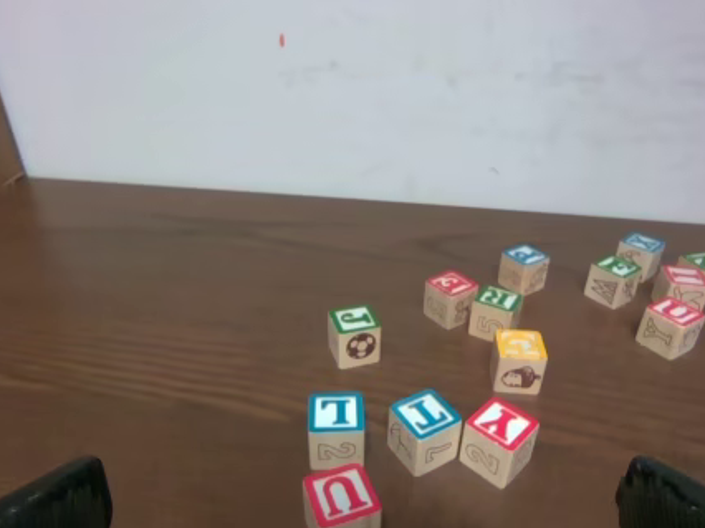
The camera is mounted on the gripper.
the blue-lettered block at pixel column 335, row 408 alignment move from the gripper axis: Left 0.5 inches, then down 4.5 inches.
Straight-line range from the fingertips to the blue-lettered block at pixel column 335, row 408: 8.1 inches.
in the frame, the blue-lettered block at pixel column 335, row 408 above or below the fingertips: Above.
